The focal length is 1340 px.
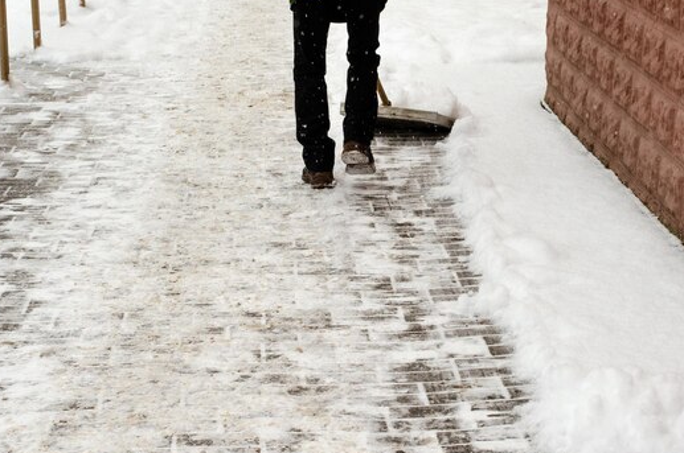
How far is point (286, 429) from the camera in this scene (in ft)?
13.1

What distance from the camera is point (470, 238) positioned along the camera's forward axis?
18.8ft

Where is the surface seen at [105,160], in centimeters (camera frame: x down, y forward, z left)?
(-35, 709, 125)

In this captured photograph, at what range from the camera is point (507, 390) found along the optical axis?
425 cm

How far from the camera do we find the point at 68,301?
16.6 ft

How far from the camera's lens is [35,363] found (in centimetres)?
447

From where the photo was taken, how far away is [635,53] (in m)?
6.30

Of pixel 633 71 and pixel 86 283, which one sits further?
pixel 633 71

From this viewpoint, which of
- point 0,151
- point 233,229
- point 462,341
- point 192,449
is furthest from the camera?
point 0,151

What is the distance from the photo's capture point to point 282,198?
6416 mm

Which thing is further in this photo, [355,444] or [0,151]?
[0,151]

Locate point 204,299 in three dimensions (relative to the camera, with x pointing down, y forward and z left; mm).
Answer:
(276, 5093, 521)

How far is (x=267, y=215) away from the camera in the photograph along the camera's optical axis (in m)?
6.14

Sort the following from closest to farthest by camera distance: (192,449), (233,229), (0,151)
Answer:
(192,449)
(233,229)
(0,151)

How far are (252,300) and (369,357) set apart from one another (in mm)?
709

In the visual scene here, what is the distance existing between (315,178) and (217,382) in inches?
92.4

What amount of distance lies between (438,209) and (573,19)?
6.59 ft

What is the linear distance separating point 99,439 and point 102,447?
6 centimetres

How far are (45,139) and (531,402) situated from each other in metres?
4.17

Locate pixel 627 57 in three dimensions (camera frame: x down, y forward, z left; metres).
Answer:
(-0.81, 6.45, -1.37)

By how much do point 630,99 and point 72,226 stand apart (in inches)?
105

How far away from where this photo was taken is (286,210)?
6229mm
